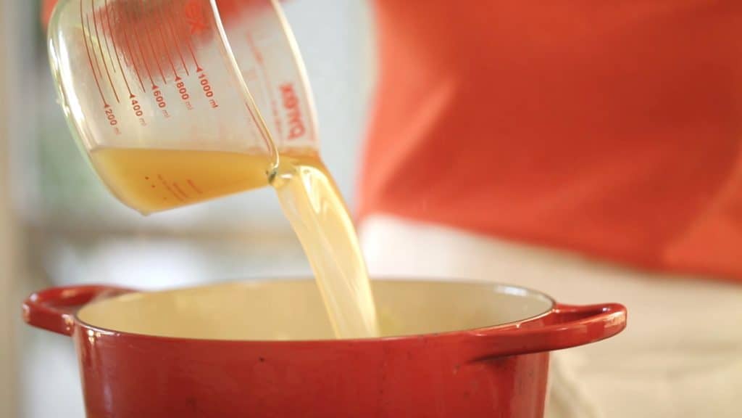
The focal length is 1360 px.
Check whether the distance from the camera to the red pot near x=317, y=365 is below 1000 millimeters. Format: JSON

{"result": true}

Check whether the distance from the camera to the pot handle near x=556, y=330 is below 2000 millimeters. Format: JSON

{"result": true}

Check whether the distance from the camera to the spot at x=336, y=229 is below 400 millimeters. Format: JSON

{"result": false}

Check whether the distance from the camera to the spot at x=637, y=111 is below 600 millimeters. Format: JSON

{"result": false}

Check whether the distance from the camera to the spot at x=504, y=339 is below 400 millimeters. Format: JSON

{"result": false}

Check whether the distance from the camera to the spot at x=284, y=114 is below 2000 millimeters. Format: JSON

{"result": true}

